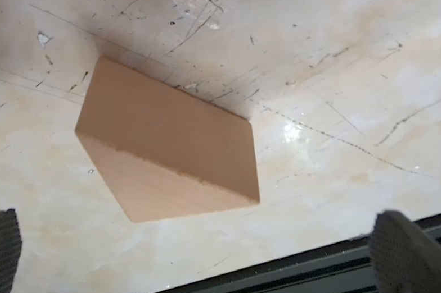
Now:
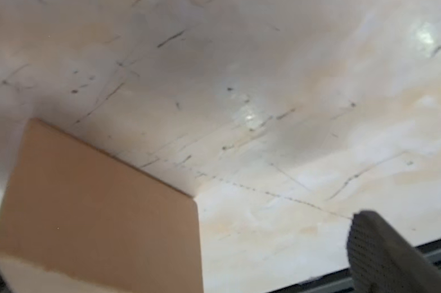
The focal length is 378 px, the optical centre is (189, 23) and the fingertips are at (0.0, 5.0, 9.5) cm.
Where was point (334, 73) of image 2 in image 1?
[383, 13]
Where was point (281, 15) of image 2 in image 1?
out of view
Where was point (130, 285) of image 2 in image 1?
[189, 170]
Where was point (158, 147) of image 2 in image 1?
[233, 79]
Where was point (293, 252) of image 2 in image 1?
[344, 202]
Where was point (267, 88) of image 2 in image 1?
[325, 26]
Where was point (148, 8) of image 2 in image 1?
out of view
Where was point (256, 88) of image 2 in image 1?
[316, 25]
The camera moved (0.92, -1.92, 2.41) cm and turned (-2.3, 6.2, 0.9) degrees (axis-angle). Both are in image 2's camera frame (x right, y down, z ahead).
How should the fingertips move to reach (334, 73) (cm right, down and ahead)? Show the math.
Match in image 1: (383, 13)
Lens distortion: small
With the camera's turn undone = (383, 13) rotated by (2.3, -6.2, -0.9) degrees = (334, -4)
Disparity in y = -4 − 73 = -77 px
Pixels from centre = -4 − 23 = -27 px
Depth = (focal length × move down − pixels from centre × move ahead) / disparity = (378 × (-1.92) − (-27) × 2.41) / (-77) = (-725.76 − (-65.07)) / (-77) = -660.69 / (-77) = 8.6 cm
Right of the camera = (x − centre x) × depth / focal length = (334 − 189) × 8.6 / 378 = 3.3 cm
Down from the camera = (y − centre y) × depth / focal length = (73 − 23) × 8.6 / 378 = 1.1 cm
Offset = (right, down, depth) − fingertips = (3.3, 1.1, 8.6) − (0.0, 5.0, 9.5) = (3.3, -3.9, -0.9) cm
Is that point where the fingertips would close? no
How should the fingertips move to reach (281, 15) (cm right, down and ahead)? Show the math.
Match in image 1: out of view, so can't triangulate
Estimated depth ≈ 8.0 cm
Right of the camera = (x − centre x) × depth / focal length = (281 − 189) × 8.0 / 378 = 1.9 cm
Down from the camera = (y − centre y) × depth / focal length = (15 − 23) × 8.0 / 378 = -0.2 cm
Offset = (right, down, depth) − fingertips = (1.9, -0.2, 8.0) − (0.0, 5.0, 9.5) = (1.9, -5.2, -1.5) cm
Is that point where the fingertips would close? no
